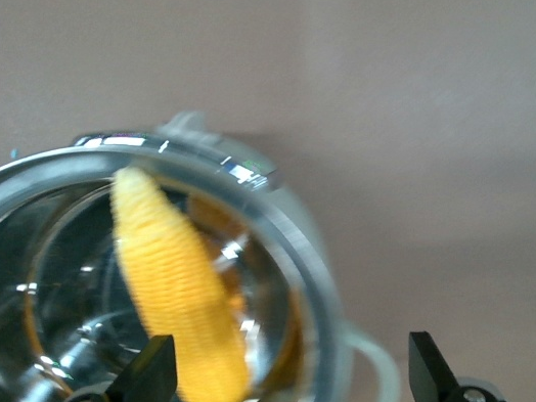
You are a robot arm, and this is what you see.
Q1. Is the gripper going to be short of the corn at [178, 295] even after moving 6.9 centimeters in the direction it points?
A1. No

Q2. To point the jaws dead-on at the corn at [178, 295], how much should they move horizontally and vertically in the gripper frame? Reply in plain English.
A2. Approximately 6.2 centimeters to the left and 0.4 centimeters up.

